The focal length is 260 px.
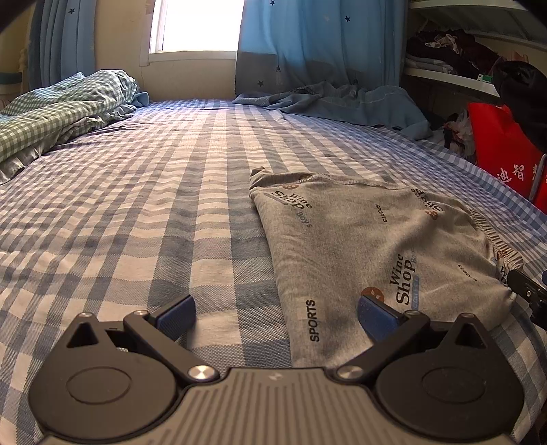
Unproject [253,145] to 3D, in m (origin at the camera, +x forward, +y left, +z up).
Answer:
(0.464, 0.045, 0.175)

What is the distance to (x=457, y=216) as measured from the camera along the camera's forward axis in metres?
0.239

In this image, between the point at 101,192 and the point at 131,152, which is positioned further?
the point at 131,152

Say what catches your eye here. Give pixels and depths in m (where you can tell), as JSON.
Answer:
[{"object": "red bag", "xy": [506, 151]}, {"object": "checked bed sheet", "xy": [137, 212], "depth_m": 0.231}, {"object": "crumpled green checked quilt", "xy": [58, 110]}]

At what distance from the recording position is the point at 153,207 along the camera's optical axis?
244 mm

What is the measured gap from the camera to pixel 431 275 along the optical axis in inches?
6.83

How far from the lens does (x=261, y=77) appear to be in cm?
118.3

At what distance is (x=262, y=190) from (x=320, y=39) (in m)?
1.363

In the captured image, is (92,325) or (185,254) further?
(185,254)

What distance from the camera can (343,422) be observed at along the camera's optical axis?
0.139 ft

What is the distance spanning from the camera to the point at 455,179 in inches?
20.55

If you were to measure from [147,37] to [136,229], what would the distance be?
1.357 metres

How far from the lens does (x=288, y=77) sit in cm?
118.7

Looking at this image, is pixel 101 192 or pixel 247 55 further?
pixel 247 55

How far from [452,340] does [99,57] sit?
163.8cm

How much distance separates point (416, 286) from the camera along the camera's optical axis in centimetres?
16.5

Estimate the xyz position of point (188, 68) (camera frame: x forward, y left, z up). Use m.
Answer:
(1.058, 0.464, 0.884)

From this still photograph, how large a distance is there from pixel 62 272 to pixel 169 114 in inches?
31.16
